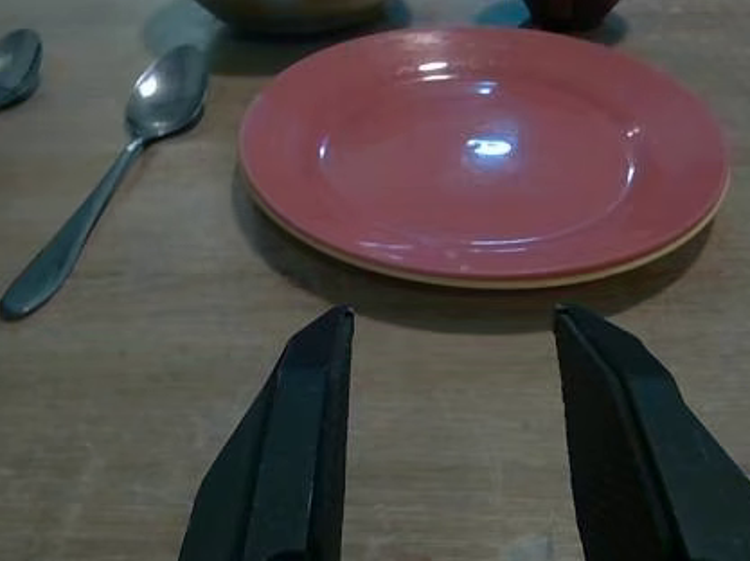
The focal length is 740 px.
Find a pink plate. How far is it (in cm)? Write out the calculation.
Pixel: (439, 155)
Edge pixels: (239, 147), (728, 167)
Span in the image = √((728 - 239)² + (167 - 147)²) = 489 px
Actual span ≈ 19.7 cm
Depth = focal length × actual span / span in the image = 740 × 19.7 / 489 = 29.8 cm
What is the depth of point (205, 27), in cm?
46.4
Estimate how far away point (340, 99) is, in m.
0.356
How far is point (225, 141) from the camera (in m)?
0.359
